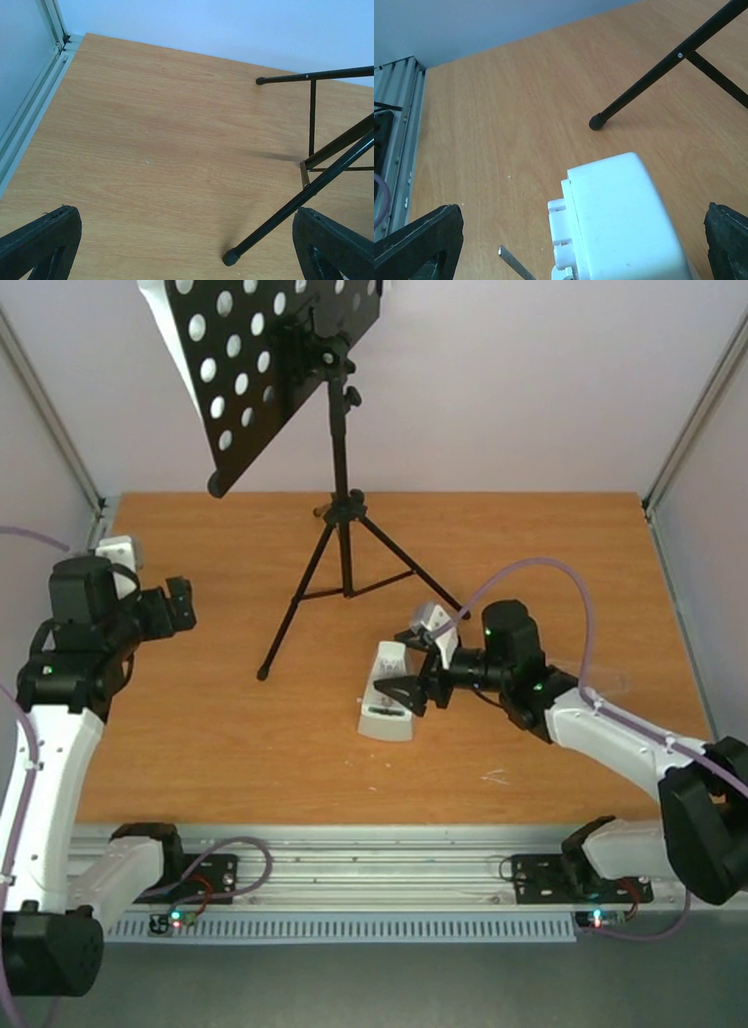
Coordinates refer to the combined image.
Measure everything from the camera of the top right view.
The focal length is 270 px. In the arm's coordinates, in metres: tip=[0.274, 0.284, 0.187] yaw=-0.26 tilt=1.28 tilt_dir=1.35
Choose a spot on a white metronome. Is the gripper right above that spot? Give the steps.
White metronome: at (618, 233)
Where the gripper would land: (583, 220)
Offset right in the picture ≈ 0.012 m
Offset up in the picture ≈ -0.013 m
Picture right, in the arm's axes = (cos(yaw), sin(yaw)) = (cos(-0.26), sin(-0.26)) = (0.966, -0.257)
Picture up, in the arm's axes = (-sin(yaw), cos(yaw)) = (0.257, 0.966)
Move = offset right × picture right + offset up × picture up = 0.012 × (0.966, -0.257) + (-0.013) × (0.257, 0.966) = (0.008, -0.016) m
Goal = tip + move = (0.274, 0.284) + (0.008, -0.016) = (0.282, 0.268) m
Length of the move = √(0.008² + (-0.016)²) = 0.018 m
Lined up (within 0.02 m)? 0.018 < 0.02, so yes
